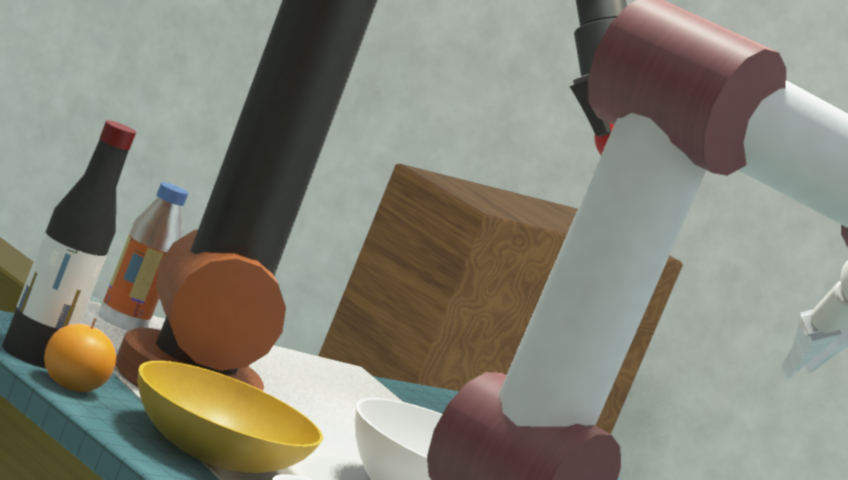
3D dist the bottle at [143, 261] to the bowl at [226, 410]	28 cm
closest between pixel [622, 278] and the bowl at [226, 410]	pixel [622, 278]
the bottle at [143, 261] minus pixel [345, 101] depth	-306 cm
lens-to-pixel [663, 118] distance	209 cm
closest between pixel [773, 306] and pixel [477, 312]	pixel [477, 312]
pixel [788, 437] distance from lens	561 cm
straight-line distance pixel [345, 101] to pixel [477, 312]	132 cm
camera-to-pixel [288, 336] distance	592 cm
